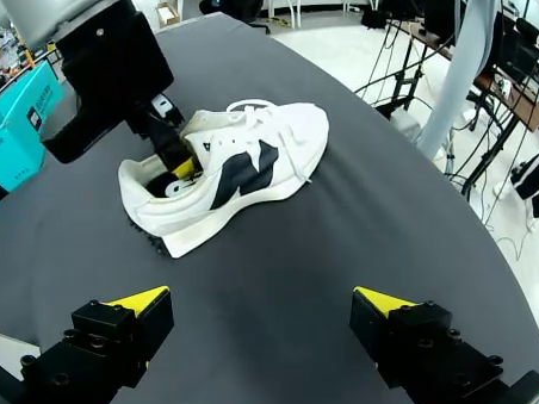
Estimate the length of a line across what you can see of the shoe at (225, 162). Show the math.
Physical size ≈ 12.1 cm
Edges: (198, 112), (248, 204)
Apparent size = √((248 − 198)² + (204 − 112)²) = 105 px
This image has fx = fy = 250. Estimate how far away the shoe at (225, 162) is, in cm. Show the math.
Depth = focal length × physical size ÷ apparent size = 250 × 12.1 ÷ 105 = 28.8 cm
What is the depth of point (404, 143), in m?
0.367
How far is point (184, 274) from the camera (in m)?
0.273
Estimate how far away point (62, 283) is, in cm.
26.5
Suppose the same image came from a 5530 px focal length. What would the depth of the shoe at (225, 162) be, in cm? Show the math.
Depth = focal length × physical size ÷ apparent size = 5530 × 12.1 ÷ 105 = 637.3 cm
